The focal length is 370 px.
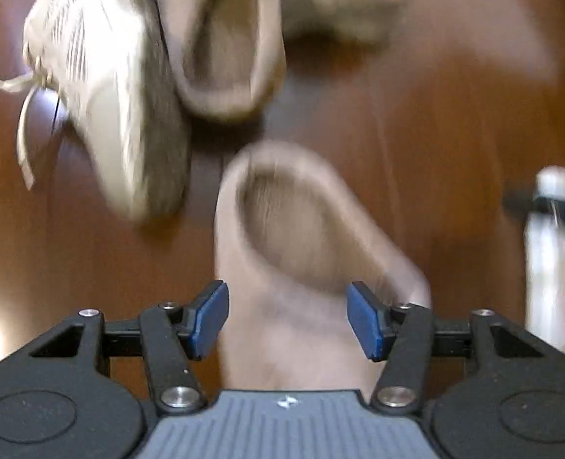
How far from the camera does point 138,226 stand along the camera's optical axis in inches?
9.49

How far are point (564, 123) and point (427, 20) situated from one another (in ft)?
0.877

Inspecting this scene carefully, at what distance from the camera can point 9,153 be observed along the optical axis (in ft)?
0.742

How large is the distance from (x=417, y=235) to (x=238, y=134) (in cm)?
17.0

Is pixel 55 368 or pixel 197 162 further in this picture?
pixel 197 162

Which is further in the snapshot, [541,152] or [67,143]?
[541,152]

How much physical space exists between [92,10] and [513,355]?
0.878 ft

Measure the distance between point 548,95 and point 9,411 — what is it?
2.058 feet

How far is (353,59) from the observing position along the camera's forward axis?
327 millimetres

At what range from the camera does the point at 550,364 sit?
0.061 m

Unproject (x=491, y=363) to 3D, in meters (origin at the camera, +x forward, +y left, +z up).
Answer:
(0.067, -0.045, -0.030)

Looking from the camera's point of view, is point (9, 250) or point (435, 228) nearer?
point (9, 250)

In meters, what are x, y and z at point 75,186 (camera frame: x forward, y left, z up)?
(0.236, 0.152, 0.029)

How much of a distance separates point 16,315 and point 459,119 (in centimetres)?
43.9

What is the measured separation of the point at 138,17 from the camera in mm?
183

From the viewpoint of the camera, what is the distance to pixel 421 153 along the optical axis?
32.0cm

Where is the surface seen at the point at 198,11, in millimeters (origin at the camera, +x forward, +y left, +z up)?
(236, 65, 164)

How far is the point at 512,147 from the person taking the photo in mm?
358

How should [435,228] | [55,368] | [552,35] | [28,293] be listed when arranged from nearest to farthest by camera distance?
[55,368] → [28,293] → [435,228] → [552,35]

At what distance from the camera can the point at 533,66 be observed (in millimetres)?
429

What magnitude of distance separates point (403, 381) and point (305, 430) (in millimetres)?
24

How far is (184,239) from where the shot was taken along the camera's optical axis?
0.248 m

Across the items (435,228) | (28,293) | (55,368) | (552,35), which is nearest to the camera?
(55,368)
